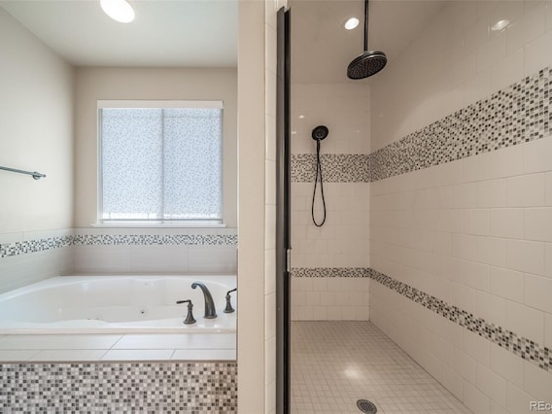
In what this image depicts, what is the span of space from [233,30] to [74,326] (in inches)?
92.0

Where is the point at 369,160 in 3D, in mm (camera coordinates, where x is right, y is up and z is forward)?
(978, 481, 2489)

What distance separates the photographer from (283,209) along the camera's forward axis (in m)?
0.87

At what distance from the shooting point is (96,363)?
1080 millimetres

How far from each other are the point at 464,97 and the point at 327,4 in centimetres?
103

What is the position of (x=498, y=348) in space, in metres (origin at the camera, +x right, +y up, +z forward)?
(1.11, -0.70, 1.18)

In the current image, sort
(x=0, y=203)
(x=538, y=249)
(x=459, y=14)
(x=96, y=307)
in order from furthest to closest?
(x=96, y=307), (x=0, y=203), (x=459, y=14), (x=538, y=249)

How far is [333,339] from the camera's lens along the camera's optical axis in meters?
2.09

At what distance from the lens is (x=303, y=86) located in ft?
8.24

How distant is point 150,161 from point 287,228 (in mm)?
2210

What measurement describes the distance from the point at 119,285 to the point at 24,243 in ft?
2.49

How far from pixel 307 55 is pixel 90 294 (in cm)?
281

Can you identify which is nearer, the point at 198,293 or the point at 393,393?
the point at 393,393

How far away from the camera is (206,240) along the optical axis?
8.12 ft

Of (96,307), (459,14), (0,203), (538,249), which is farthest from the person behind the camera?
(96,307)

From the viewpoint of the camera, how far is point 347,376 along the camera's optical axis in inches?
63.4

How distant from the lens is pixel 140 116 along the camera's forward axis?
2.53 m

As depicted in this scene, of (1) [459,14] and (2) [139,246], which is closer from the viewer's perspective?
(1) [459,14]

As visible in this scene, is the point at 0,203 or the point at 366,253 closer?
the point at 0,203

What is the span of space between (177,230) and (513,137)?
2584mm

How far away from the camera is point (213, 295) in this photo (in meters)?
2.13

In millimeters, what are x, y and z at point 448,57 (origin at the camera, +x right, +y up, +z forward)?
(1095, 946, 1505)

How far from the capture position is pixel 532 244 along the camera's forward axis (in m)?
1.03
